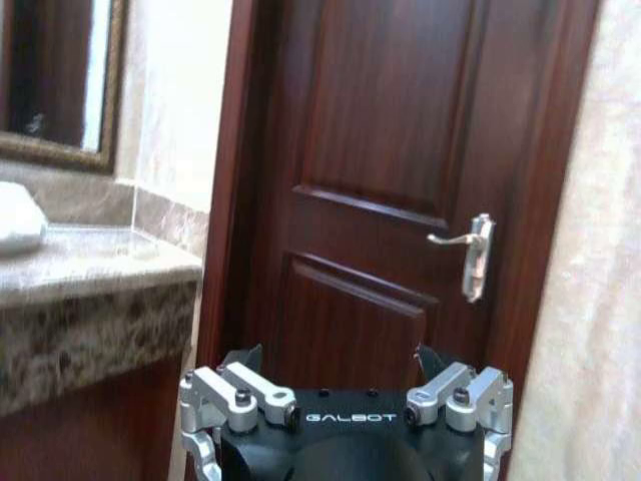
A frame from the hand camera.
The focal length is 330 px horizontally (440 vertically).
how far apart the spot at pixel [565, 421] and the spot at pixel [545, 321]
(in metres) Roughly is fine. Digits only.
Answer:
0.13
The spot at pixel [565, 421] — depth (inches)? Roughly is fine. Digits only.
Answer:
22
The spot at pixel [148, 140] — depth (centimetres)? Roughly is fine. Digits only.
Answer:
109
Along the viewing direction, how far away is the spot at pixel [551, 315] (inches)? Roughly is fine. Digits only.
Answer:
22
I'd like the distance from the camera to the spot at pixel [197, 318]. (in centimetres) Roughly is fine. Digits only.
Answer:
98
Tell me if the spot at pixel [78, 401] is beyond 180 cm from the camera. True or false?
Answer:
false
